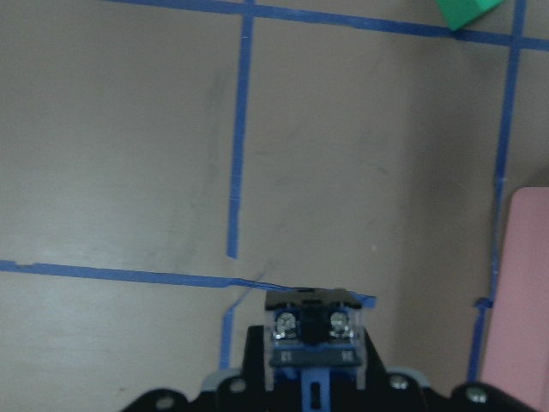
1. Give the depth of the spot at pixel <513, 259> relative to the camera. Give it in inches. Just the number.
13.7
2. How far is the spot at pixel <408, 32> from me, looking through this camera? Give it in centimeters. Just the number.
34.4
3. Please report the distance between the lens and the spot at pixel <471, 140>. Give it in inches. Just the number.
14.1
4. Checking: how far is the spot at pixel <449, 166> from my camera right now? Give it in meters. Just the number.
0.359
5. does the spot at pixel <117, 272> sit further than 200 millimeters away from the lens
Yes
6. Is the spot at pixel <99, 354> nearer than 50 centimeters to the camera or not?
Yes
